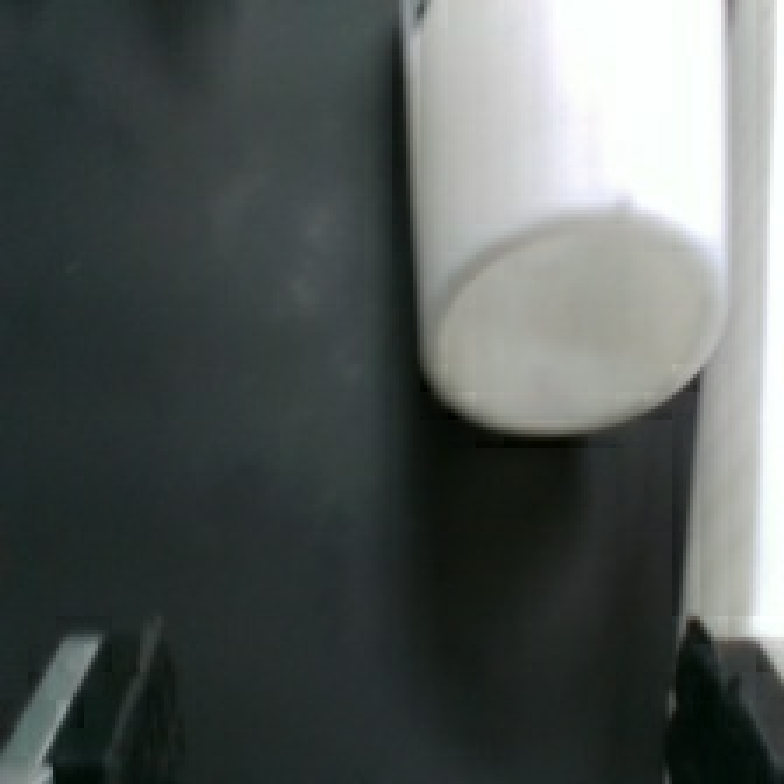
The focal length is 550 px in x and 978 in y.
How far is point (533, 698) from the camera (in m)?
0.123
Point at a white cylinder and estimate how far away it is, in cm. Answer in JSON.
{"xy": [561, 211], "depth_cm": 9.2}
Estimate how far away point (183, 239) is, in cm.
15.5
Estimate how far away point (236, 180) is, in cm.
16.2
